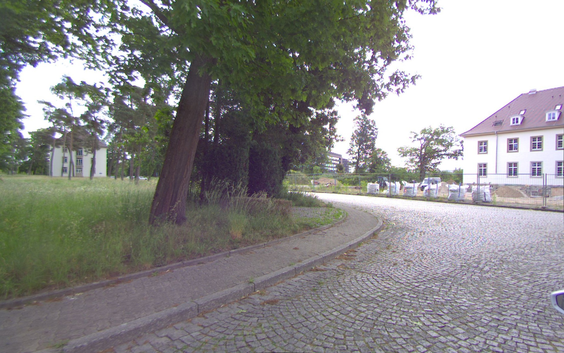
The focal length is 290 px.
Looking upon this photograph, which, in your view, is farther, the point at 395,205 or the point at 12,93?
the point at 12,93

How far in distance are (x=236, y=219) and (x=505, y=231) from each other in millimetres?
7893

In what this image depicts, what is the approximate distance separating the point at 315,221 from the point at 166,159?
4.82m

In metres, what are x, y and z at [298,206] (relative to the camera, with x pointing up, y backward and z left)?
(-1.23, -13.28, -0.65)

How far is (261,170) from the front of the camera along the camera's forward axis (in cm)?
1441

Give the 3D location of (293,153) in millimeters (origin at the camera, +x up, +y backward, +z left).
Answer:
(1942, -23356, -741)

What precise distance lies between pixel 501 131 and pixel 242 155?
5248cm

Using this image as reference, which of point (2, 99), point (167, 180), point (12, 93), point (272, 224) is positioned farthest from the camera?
point (12, 93)

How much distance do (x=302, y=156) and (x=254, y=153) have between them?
812 cm

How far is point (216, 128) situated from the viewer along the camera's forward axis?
12.2 meters

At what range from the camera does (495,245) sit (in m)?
6.65

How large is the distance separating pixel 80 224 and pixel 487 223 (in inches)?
478

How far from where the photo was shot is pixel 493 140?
159 ft

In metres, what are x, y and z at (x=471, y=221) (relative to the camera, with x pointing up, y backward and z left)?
(-1.48, -10.27, -6.67)

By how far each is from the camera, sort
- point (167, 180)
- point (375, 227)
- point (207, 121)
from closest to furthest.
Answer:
point (167, 180)
point (375, 227)
point (207, 121)

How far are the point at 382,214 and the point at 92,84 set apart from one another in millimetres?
11339

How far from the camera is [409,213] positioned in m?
12.9

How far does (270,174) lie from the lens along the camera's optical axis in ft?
47.9

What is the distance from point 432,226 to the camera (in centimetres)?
929

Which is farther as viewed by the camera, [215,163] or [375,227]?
[215,163]

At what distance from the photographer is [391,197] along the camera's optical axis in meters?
21.0

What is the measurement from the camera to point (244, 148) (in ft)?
39.4

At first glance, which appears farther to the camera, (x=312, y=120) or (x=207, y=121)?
(x=312, y=120)
